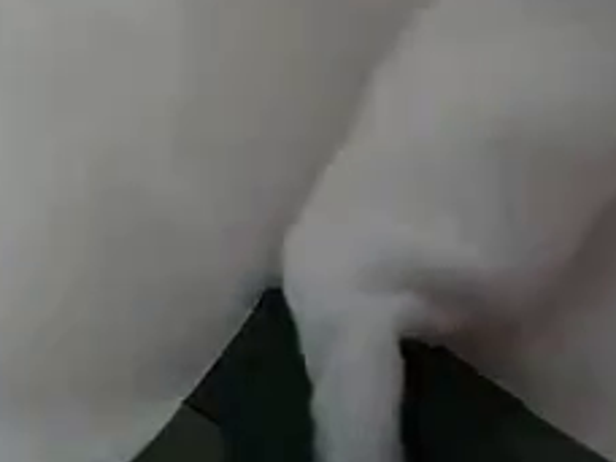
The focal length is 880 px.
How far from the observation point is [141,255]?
12.4 cm

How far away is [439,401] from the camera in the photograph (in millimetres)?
77

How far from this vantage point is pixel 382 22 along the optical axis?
12.7 cm

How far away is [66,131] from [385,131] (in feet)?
0.153

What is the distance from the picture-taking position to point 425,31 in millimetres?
126

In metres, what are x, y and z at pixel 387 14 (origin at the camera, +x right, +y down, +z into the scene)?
(0.011, -0.031, 0.127)

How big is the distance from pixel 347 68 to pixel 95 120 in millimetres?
38

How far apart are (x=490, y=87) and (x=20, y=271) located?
0.070 m

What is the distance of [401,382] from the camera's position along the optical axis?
82 mm

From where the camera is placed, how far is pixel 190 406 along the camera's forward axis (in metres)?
0.075

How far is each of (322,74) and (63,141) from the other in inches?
1.55

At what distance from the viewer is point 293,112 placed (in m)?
0.126

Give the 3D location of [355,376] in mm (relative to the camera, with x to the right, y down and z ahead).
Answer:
(5, 14, 87)

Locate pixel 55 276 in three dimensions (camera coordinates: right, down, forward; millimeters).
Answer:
(-36, 6, 123)

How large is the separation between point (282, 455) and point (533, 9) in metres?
0.078

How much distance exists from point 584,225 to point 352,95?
0.036 meters

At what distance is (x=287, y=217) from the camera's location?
12.4cm

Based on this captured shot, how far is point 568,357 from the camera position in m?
0.117
